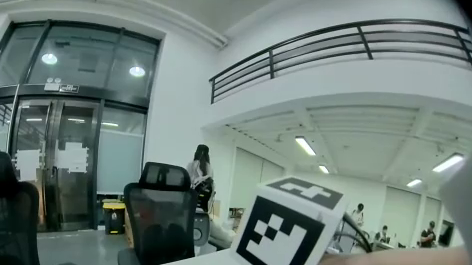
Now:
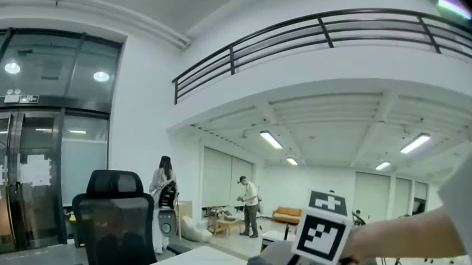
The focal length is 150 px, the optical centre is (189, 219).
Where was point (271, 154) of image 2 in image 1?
[303, 160]
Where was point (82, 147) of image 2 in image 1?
[119, 139]
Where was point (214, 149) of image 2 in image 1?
[246, 150]
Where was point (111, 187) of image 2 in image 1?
[160, 179]
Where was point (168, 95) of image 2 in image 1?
[205, 94]
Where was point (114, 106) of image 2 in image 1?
[152, 101]
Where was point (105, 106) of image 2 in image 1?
[142, 100]
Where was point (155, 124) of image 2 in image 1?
[191, 122]
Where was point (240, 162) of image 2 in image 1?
[271, 165]
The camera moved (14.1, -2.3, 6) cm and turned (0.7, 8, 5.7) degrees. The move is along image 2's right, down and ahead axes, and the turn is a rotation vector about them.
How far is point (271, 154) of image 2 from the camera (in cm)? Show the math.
In image 1: (303, 160)
Lens distortion: too large to triangulate
Estimated depth ≈ 476.4 cm
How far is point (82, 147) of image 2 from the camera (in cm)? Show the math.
In image 1: (119, 139)
Lens distortion: too large to triangulate
Estimated depth ≈ 228.3 cm
